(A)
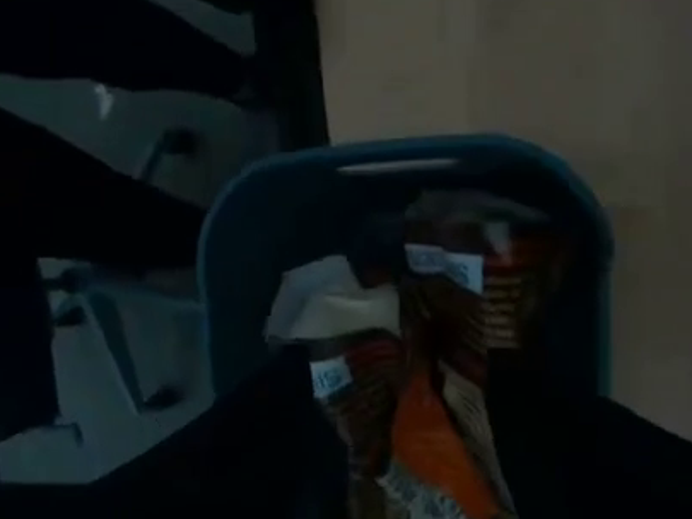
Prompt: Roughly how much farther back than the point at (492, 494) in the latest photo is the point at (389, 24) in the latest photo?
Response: Around 0.039 m.

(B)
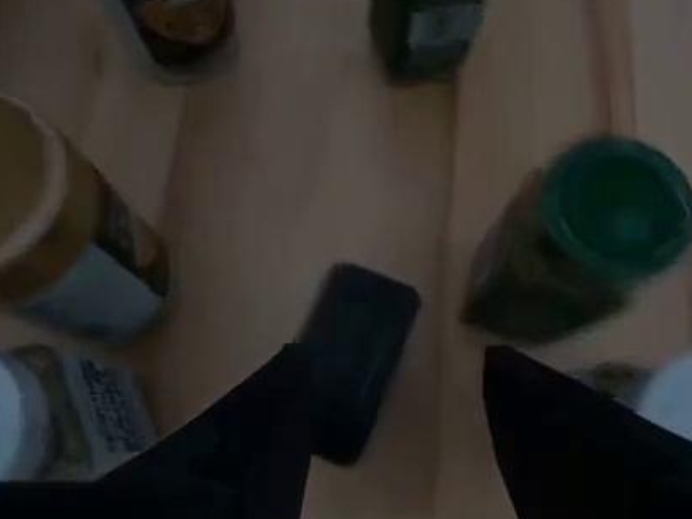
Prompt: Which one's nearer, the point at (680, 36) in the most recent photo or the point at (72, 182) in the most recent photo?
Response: The point at (72, 182) in the most recent photo.

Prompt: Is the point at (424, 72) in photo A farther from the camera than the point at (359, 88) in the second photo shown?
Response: No.

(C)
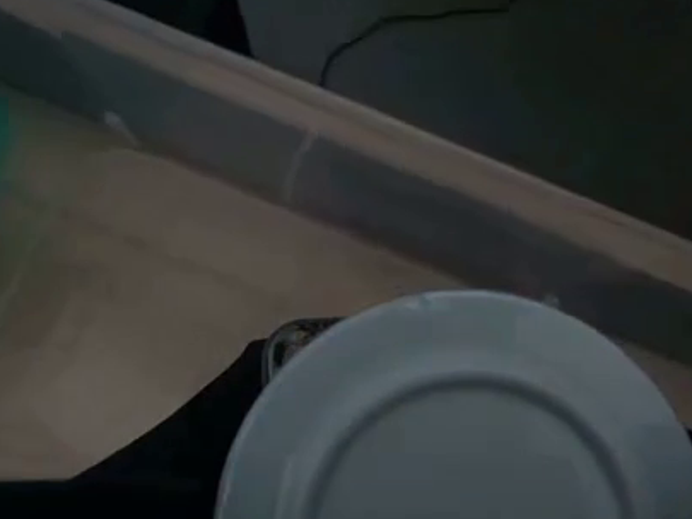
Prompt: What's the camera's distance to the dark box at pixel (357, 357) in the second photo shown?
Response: Around 0.165 m.

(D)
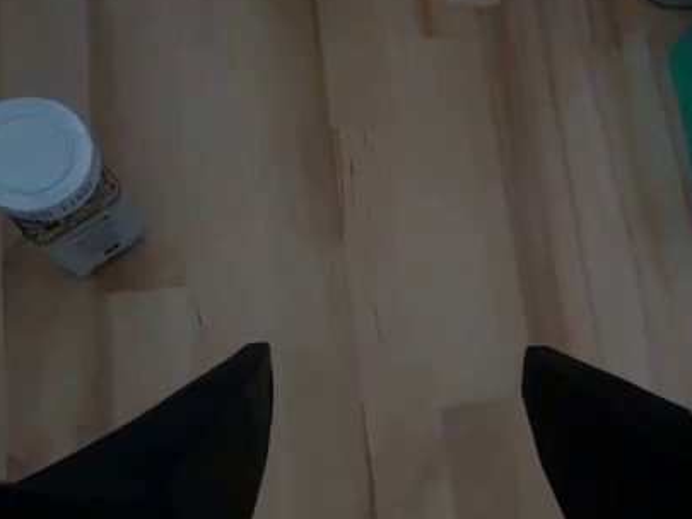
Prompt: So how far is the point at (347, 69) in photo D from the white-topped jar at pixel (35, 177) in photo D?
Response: Around 0.216 m.

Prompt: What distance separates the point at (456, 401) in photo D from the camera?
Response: Around 0.329 m.

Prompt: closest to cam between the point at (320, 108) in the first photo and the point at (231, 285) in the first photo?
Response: The point at (231, 285) in the first photo.

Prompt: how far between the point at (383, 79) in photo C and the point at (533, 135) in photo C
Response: Around 0.324 m.

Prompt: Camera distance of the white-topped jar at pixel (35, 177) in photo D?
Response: Around 0.201 m.

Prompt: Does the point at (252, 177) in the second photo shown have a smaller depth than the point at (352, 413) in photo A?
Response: No.

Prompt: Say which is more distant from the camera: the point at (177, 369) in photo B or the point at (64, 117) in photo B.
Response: The point at (64, 117) in photo B.

